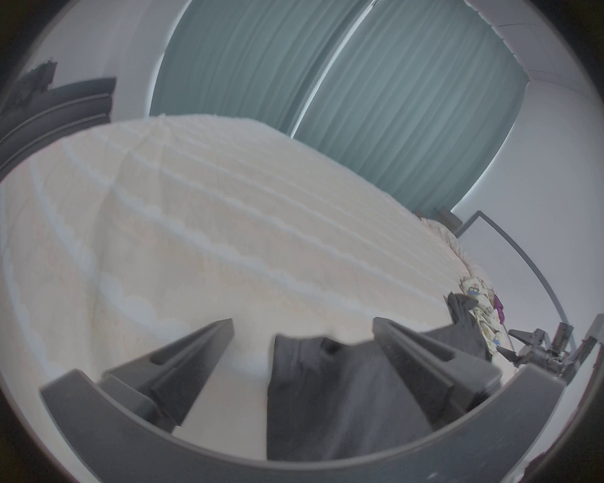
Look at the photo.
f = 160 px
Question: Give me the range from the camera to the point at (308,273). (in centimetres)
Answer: around 16.9 cm

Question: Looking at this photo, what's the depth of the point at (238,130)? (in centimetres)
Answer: around 50.6 cm

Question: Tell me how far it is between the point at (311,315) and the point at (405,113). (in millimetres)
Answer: around 1583 mm

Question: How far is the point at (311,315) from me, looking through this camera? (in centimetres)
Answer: around 13.4 cm

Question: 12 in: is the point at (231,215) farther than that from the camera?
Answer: no

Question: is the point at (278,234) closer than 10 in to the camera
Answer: yes

